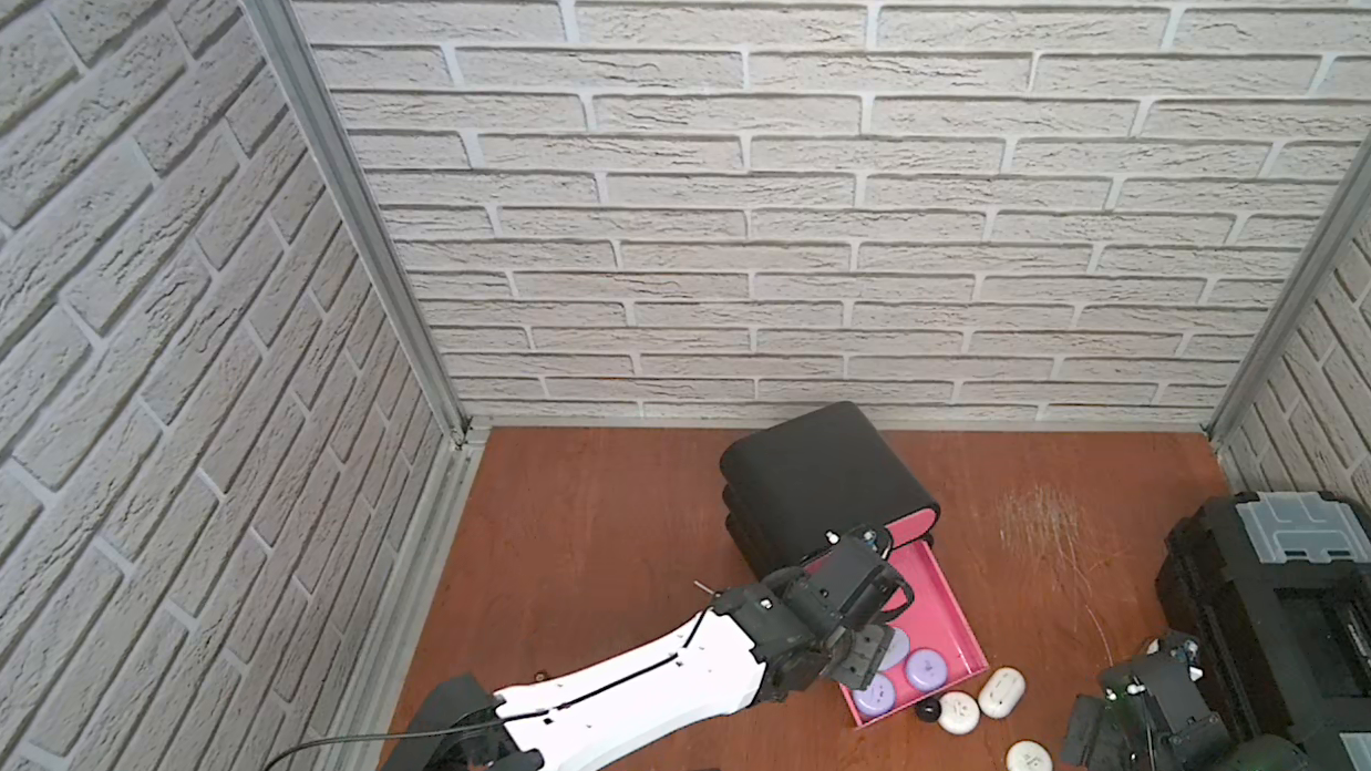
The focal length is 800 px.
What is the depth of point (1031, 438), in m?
1.236
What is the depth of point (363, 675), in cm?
101.6
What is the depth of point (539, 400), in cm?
125.3
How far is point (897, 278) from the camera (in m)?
1.078
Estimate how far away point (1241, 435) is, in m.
1.232
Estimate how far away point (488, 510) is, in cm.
112.9
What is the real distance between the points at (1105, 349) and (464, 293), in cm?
90.5
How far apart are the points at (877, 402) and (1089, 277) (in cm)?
35.1
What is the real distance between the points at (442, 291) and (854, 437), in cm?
59.4
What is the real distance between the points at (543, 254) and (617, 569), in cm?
42.3
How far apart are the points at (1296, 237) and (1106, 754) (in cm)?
72.5
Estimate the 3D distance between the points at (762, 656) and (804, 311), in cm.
65.9
